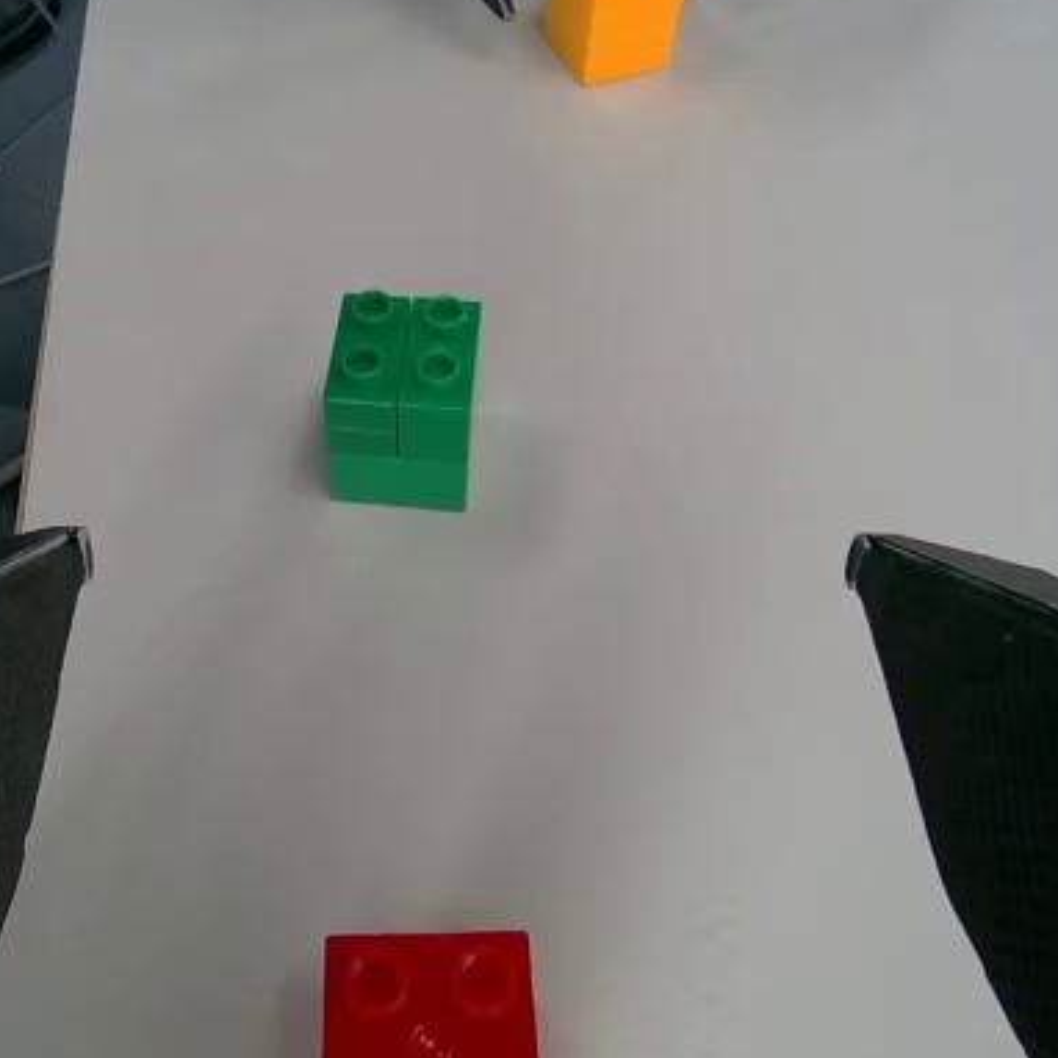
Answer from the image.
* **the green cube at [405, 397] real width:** 0.030 m.
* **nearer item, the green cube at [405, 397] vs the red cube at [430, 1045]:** The red cube.
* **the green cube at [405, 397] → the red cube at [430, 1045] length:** 0.119 m.
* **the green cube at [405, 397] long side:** 0.046 m.
